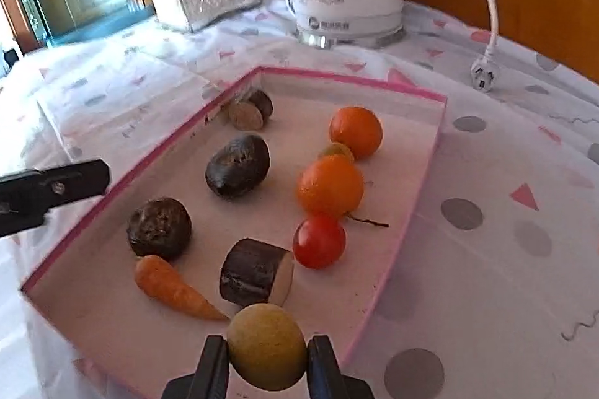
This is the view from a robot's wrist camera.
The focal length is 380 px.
Input: What distance is the shallow pink-rimmed cardboard tray from the camera at?
Options: 328 millimeters | 230 millimeters
Output: 230 millimeters
Input: How wide is the red tomato, for grasping purposes?
Options: 14 millimeters | 7 millimeters | 29 millimeters | 3 millimeters
Output: 29 millimeters
Input: What's the distance from my viewpoint to the orange carrot?
Options: 206 millimeters | 101 millimeters
Output: 206 millimeters
Input: Where along the depth axis is the red tomato, counting from the camera?
Options: 421 millimeters | 204 millimeters
Output: 204 millimeters
Input: Tell me how far it is between the shallow pink-rimmed cardboard tray at pixel (83, 289) and the small round yellow-green fruit at pixel (266, 339).
Options: 168 millimeters | 84 millimeters
Output: 168 millimeters
